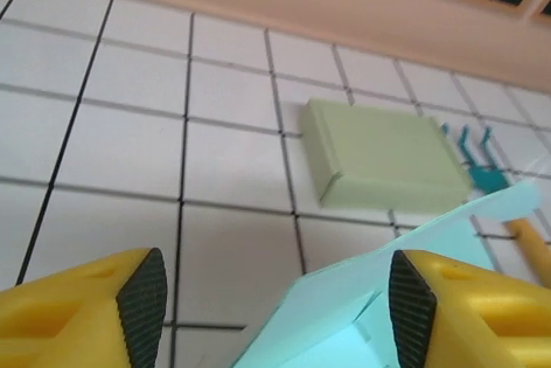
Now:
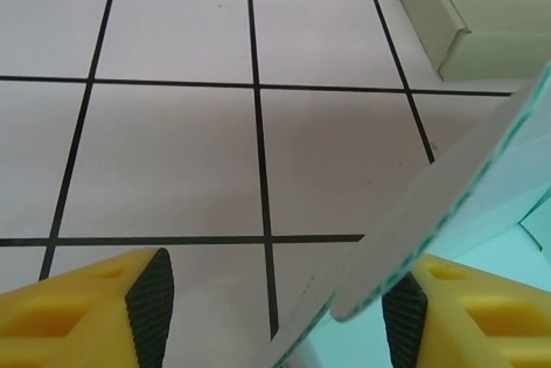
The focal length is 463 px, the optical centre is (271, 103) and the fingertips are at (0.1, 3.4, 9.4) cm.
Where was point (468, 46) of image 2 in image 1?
[340, 186]
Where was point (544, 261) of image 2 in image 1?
[368, 349]
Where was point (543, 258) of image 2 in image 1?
[367, 347]
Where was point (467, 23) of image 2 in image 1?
[342, 169]
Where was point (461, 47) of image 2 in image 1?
[336, 185]
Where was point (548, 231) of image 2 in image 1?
[374, 325]
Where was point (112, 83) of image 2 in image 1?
[68, 189]
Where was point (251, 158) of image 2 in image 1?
[170, 259]
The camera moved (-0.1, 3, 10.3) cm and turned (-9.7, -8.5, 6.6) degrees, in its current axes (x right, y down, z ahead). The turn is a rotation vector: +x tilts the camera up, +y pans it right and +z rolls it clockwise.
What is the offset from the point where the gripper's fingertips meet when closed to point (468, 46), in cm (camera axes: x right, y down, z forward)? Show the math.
Match in image 1: (340, 186)
Lens distortion: small
With the camera's turn undone = (340, 186) rotated by (9.7, 8.5, -6.6) degrees = (416, 96)
Parallax in x = 416 - 468 = -52 px
Pixels from centre = 416 - 271 = 145 px
Depth = (focal length * move right - pixels from centre * move ahead) / parallax = (463 * (-0.1) - 145 * 10.3) / (-52) = (-46.3 - 1493.5) / (-52) = -1539.8 / (-52) = 29.6 cm
Right of the camera = (x - centre x) * depth / focal length = (468 - 271) * 29.6 / 463 = 12.6 cm
Down from the camera = (y - centre y) * depth / focal length = (46 - 103) * 29.6 / 463 = -3.6 cm
Offset = (right, down, depth) - fingertips = (12.6, -3.6, 29.6) - (0.1, 3.4, 9.4) = (12.5, -7.0, 20.2) cm
Between the fingers? no
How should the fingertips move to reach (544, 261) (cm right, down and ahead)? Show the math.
Match in image 1: (368, 349)
Lens distortion: small
With the camera's turn undone = (368, 349) rotated by (9.7, 8.5, -6.6) degrees = (456, 249)
Parallax in x = 456 - 544 = -88 px
Pixels from centre = 456 - 271 = 185 px
Depth = (focal length * move right - pixels from centre * move ahead) / parallax = (463 * (-0.1) - 185 * 10.3) / (-88) = (-46.3 - 1905.5) / (-88) = -1951.8 / (-88) = 22.2 cm
Right of the camera ~ 13.2 cm
Down from the camera ~ 7.7 cm
Offset = (right, down, depth) - fingertips = (13.2, 7.7, 22.2) - (0.1, 3.4, 9.4) = (13.1, 4.3, 12.8) cm
Between the fingers? no
